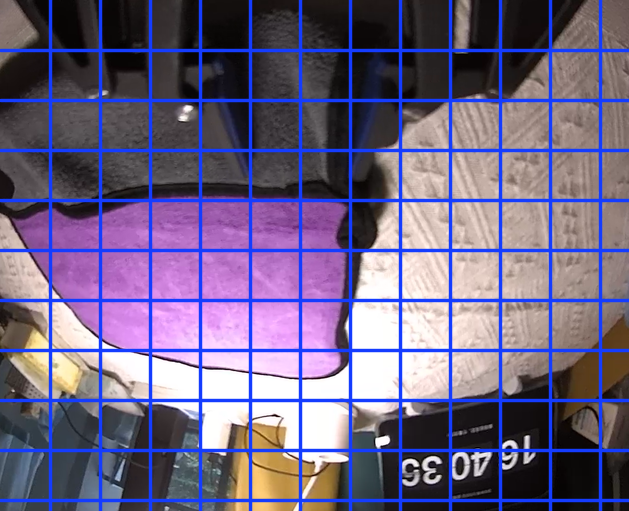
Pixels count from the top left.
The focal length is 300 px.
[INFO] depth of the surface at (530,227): 14 cm.
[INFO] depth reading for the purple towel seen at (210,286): 20 cm.
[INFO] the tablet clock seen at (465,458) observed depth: 29 cm.
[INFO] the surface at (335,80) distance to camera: 9 cm.
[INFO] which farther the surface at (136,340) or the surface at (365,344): The surface at (136,340).
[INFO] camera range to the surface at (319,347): 24 cm.
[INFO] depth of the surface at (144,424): 48 cm.
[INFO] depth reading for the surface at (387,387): 30 cm.
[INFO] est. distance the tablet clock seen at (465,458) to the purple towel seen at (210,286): 38 cm.
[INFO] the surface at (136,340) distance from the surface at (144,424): 37 cm.
